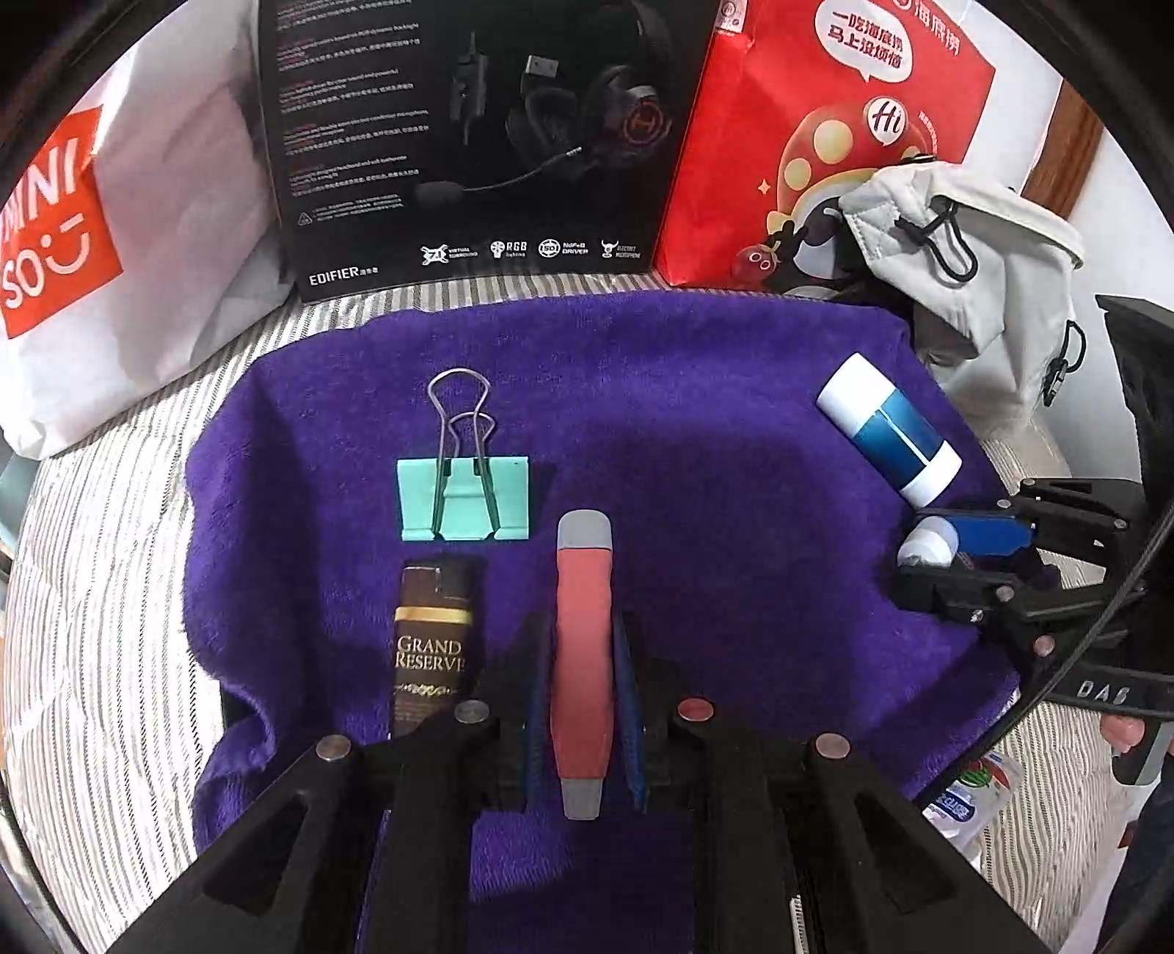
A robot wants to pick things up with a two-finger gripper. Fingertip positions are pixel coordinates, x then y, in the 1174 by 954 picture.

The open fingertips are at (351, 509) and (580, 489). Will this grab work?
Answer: Yes

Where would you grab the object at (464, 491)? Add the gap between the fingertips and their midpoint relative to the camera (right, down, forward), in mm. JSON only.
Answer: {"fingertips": [[354, 511], [578, 495]], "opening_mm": 75, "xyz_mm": [-37, -2, 143]}

